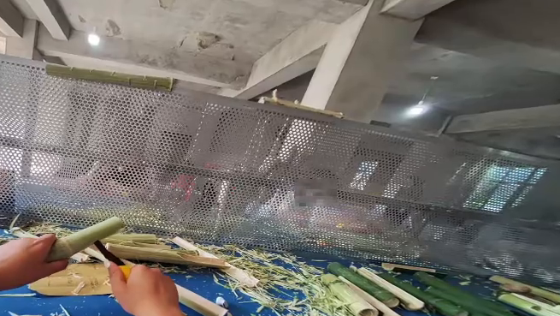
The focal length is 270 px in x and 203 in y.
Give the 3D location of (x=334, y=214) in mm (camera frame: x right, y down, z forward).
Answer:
(291, 411, 1721)

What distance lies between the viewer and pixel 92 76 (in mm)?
589

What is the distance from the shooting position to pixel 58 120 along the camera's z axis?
0.564 m

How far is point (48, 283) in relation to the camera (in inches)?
10.88

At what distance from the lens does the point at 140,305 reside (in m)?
0.245

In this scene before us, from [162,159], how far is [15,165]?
1.474ft

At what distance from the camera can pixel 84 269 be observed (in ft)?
1.181

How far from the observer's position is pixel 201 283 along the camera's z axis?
1.525 feet

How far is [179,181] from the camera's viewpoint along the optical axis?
0.978 meters

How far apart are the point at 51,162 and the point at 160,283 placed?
1.804 ft

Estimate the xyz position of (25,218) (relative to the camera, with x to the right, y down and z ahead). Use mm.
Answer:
(-615, 174, 503)

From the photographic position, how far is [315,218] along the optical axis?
61.68 inches

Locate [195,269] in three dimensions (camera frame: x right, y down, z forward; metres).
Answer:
(-0.151, 0.304, 0.528)

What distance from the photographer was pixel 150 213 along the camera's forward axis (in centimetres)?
81.6
